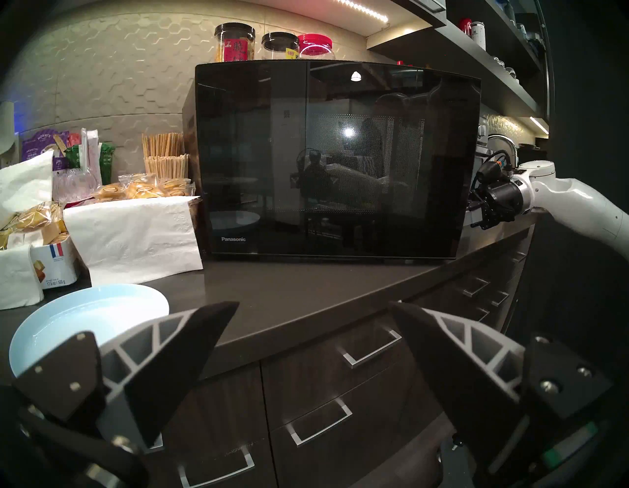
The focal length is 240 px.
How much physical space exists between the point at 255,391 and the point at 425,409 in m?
0.699

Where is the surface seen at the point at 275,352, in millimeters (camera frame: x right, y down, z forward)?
(-43, 125, 264)

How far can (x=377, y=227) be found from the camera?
394 mm

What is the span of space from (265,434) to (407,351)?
0.301 meters

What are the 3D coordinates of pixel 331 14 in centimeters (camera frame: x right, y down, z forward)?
(6.1, -76.9, 68.7)

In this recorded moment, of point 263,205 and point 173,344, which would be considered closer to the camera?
point 173,344

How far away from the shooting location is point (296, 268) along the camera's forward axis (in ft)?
1.265

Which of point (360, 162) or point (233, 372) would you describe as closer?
point (233, 372)

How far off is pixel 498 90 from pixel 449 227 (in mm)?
1334

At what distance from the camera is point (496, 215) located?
1.285 ft

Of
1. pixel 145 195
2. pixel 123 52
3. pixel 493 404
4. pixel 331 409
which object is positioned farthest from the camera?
pixel 123 52

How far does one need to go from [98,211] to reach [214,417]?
11.66 inches

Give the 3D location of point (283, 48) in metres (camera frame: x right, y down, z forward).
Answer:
(-0.075, -0.485, 0.540)

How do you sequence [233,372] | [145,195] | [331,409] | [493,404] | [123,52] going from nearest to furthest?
[493,404]
[233,372]
[145,195]
[331,409]
[123,52]

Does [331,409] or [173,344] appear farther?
[331,409]

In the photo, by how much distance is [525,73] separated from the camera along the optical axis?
1327mm

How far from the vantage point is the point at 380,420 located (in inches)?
20.14

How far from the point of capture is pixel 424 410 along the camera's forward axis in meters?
0.685

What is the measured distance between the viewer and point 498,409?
4.9cm

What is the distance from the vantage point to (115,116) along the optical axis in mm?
532

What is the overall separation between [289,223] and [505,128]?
91.80 inches

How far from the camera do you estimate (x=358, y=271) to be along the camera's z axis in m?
0.378

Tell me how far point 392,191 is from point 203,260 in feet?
1.110
